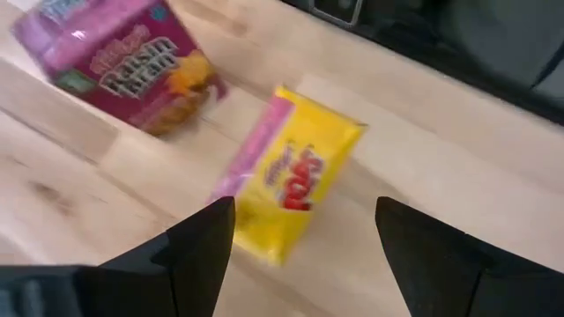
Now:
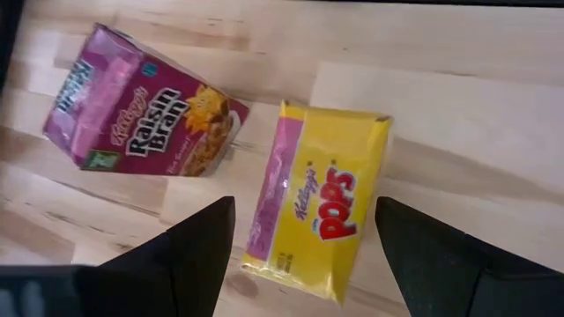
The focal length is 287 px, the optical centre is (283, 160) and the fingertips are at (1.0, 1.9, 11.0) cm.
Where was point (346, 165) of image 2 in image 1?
[320, 152]
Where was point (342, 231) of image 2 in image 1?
[299, 205]
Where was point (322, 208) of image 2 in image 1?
[289, 180]
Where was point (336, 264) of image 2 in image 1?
[285, 233]
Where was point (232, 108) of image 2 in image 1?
[214, 83]
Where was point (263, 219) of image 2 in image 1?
[234, 179]
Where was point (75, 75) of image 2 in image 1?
out of view
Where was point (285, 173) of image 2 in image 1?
[268, 142]
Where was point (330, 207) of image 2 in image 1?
[296, 182]
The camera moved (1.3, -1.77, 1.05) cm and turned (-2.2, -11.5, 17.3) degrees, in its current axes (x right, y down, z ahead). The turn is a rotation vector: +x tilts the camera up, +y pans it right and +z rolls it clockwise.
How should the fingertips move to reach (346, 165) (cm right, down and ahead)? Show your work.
In image 1: (320, 152)
Lens distortion: small
Without the rotation = (320, 152) rotated by (2.2, 11.5, -17.3) degrees = (374, 120)
Parallax in y = 120 - 165 = -45 px
Pixels from centre = 120 - 160 = -40 px
Depth = (focal length * move down - pixels from centre * move ahead) / parallax = (287 * (-1.77) - (-40) * 1.05) / (-45) = (-507.99 - (-42)) / (-45) = -465.99 / (-45) = 10.4 cm
Right of the camera = (x - centre x) * depth / focal length = (346 - 283) * 10.4 / 287 = 2.3 cm
Down from the camera = (y - centre y) * depth / focal length = (165 - 160) * 10.4 / 287 = 0.2 cm
Offset = (right, down, depth) - fingertips = (2.3, 0.2, 10.4) - (1.0, 1.9, 11.0) = (1.3, -1.7, -0.6) cm
Between the fingers? no
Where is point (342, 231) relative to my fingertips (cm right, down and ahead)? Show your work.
In image 1: (299, 205)
Lens distortion: small
Without the rotation = (299, 205) rotated by (2.2, 11.5, -17.3) degrees = (369, 179)
Parallax in y = 179 - 231 = -52 px
Pixels from centre = 179 - 160 = 19 px
Depth = (focal length * move down - pixels from centre * move ahead) / parallax = (287 * (-1.77) - 19 * 1.05) / (-52) = (-507.99 - 19.95) / (-52) = -527.94 / (-52) = 10.2 cm
Right of the camera = (x - centre x) * depth / focal length = (342 - 283) * 10.2 / 287 = 2.1 cm
Down from the camera = (y - centre y) * depth / focal length = (231 - 160) * 10.2 / 287 = 2.5 cm
Offset = (right, down, depth) - fingertips = (2.1, 2.5, 10.2) - (1.0, 1.9, 11.0) = (1.1, 0.6, -0.8) cm
Between the fingers? yes
